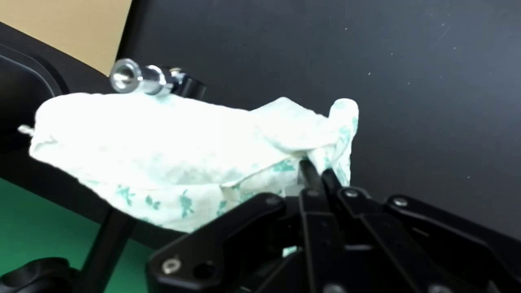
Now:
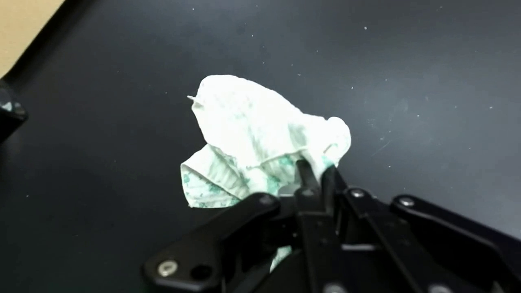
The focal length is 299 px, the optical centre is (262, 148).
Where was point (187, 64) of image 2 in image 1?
[250, 14]
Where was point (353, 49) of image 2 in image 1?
out of view
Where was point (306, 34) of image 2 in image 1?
out of view
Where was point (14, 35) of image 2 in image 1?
[104, 36]
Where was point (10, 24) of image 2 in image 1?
[97, 27]
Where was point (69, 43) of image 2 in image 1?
[146, 28]
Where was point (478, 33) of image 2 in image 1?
out of view
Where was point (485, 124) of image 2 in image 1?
out of view
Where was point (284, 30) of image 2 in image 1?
out of view
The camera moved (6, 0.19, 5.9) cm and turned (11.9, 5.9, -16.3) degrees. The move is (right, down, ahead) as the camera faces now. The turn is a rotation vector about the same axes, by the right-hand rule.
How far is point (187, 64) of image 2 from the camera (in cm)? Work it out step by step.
Match in image 1: (250, 14)
Lens distortion: small
With the camera's turn undone = (250, 14) rotated by (-11.9, -5.9, 16.3) degrees = (248, 80)
Shift in x = 248 - 187 = 61 px
Pixels from centre = 248 - 262 = -14 px
Depth = (focal length * move right - pixels from centre * move ahead) / shift = (299 * 6 - (-14) * 5.9) / 61 = (1794 - (-82.6)) / 61 = 1876.6 / 61 = 30.8 cm
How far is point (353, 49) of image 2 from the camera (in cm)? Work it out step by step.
Match in image 1: out of view, so can't triangulate
Depth: about 29.6 cm
